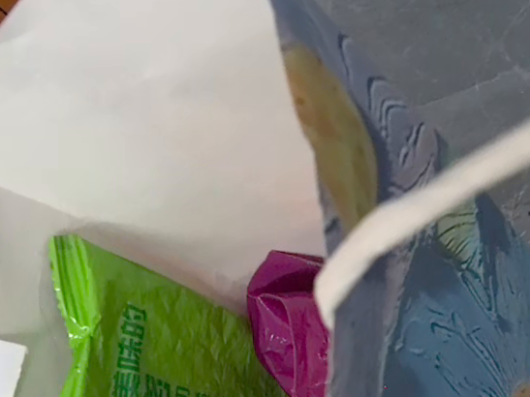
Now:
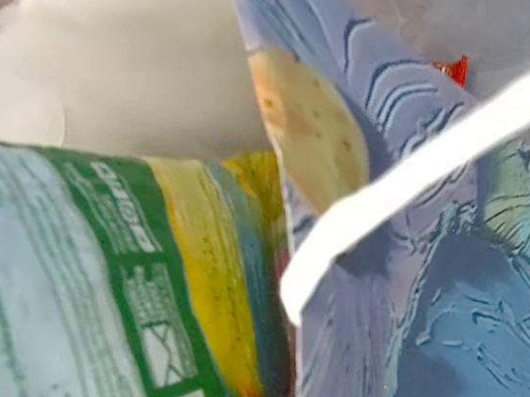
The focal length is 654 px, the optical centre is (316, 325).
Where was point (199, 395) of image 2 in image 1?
moved
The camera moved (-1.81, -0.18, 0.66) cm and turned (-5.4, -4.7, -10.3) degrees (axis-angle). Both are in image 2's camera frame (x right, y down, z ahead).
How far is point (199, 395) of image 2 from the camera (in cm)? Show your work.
Same point in image 1: it moved, so can't triangulate
Depth ≈ 9.2 cm
